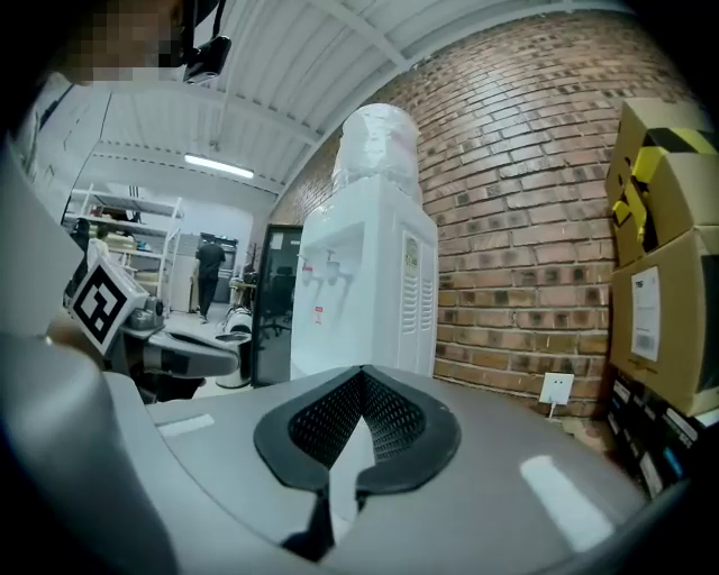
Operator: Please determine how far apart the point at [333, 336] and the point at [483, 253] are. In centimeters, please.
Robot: 51.2 cm
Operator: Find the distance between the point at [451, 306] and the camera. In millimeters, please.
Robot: 537 mm
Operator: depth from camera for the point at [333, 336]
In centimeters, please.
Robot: 35.9 cm
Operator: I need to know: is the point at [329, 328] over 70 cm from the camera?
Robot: no
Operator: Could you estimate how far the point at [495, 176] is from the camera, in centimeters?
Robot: 43.9 cm
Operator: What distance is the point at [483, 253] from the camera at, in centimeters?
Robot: 47.2 cm
